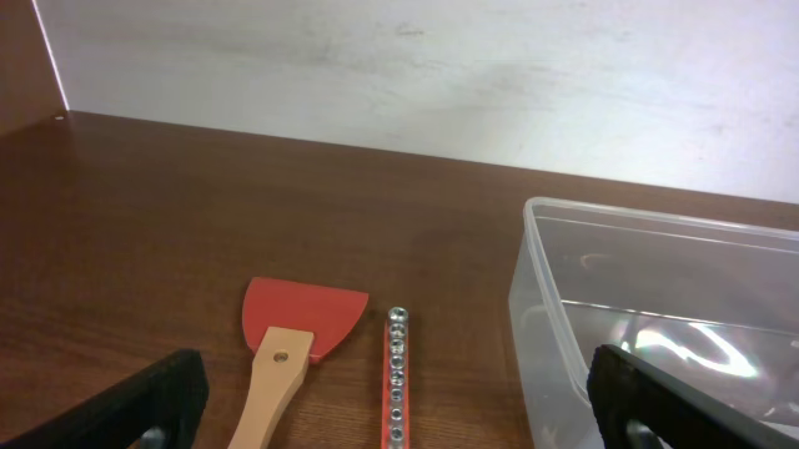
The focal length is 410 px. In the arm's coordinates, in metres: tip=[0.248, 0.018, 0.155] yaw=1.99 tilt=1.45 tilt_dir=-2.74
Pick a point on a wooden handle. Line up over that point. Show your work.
Wooden handle: pixel (281, 356)
Spot straight below the gripper: below the image
Gap right in the image ≈ -0.064 m
Gap up in the image ≈ 0.122 m
Image right, in the arm's axes = (cos(yaw), sin(yaw)) = (cos(1.99), sin(1.99)) = (-0.407, 0.913)
Image up, in the arm's axes = (-sin(yaw), cos(yaw)) = (-0.913, -0.407)
Move = gap right × image right + gap up × image up = -0.064 × (-0.407, 0.913) + 0.122 × (-0.913, -0.407) = (-0.085, -0.108) m
Target = tip + move = (0.248, 0.018) + (-0.085, -0.108) = (0.163, -0.090) m
Distance to move = √((-0.085)² + (-0.108)²) = 0.137 m
Lined up before the move (within 0.02 m)? 0.137 ≥ 0.02, so no
